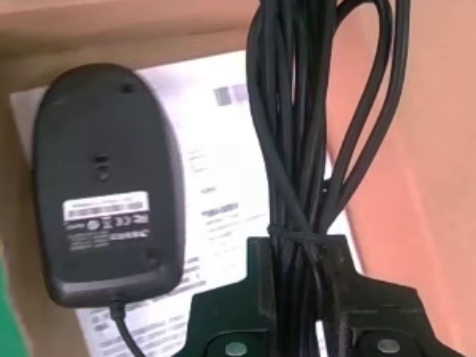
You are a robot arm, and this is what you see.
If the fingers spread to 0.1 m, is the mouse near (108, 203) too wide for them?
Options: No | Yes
No
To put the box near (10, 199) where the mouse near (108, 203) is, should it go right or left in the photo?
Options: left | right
right
